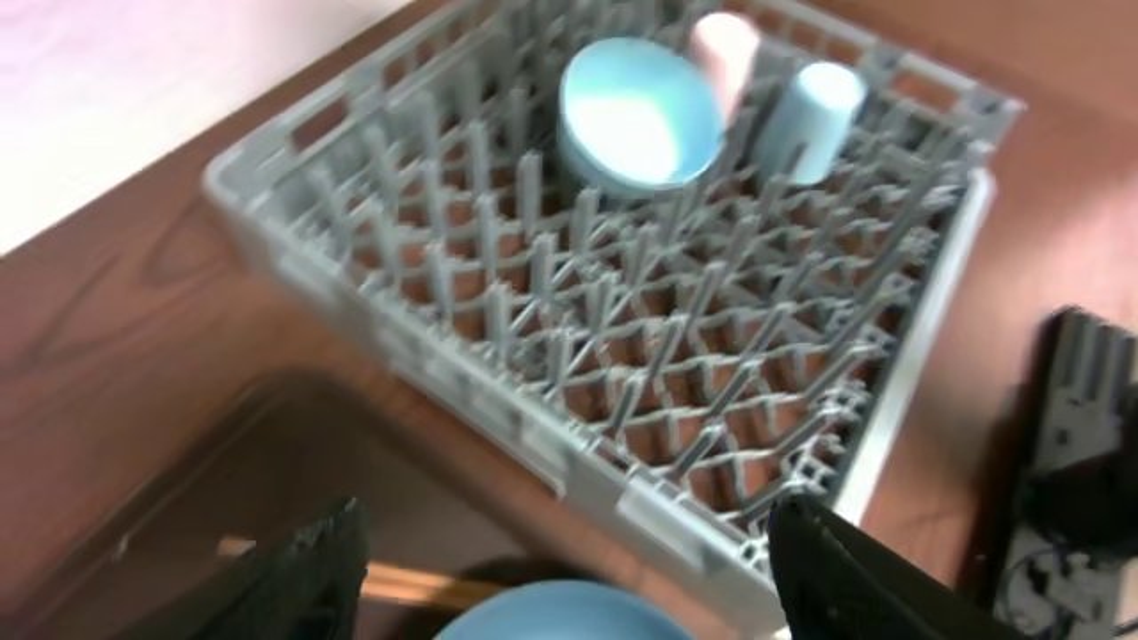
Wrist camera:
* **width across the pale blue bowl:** 119mm
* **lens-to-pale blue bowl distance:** 431mm
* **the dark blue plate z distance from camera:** 331mm
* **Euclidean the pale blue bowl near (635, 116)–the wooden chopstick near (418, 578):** 352mm
